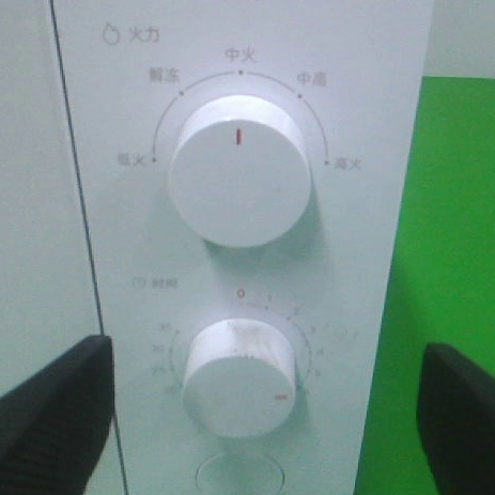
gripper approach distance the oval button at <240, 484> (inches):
2.6
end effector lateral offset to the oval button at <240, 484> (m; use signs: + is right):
-0.012
